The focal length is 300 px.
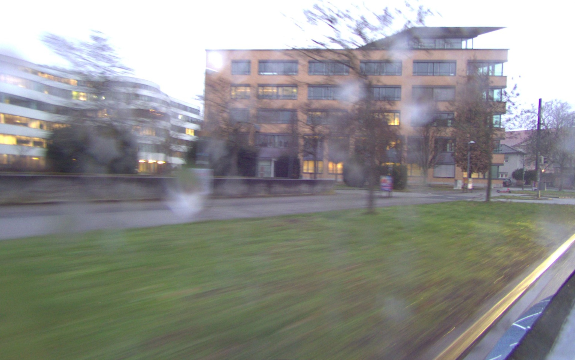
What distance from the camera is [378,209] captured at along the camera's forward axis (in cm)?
1032

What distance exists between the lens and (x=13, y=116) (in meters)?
60.0

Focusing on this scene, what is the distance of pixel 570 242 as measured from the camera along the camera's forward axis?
698 centimetres

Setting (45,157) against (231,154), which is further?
(231,154)

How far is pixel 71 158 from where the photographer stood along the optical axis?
15056mm

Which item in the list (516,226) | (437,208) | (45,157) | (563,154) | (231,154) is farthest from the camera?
(563,154)

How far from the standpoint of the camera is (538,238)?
6.64m

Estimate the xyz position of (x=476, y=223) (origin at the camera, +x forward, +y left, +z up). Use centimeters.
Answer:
(849, -552, -128)

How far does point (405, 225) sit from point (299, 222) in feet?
9.31

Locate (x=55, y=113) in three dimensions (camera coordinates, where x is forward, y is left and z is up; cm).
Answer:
(1416, 1086, 290)

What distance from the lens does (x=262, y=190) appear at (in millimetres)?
14592

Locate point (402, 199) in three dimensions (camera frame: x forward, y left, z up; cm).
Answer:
(1622, -649, -118)

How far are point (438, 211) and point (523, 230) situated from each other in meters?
3.32

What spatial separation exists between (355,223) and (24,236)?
688 centimetres

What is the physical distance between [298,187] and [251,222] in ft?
29.5

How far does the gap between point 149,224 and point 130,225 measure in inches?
14.7

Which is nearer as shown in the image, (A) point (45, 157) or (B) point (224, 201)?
(B) point (224, 201)

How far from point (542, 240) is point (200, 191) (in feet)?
30.4

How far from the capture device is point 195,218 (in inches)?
299

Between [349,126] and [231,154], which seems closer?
[231,154]

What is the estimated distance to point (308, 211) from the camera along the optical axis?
9.97 meters

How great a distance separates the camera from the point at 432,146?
3505 centimetres

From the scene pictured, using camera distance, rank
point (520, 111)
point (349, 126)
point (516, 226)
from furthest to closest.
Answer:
point (349, 126) → point (520, 111) → point (516, 226)
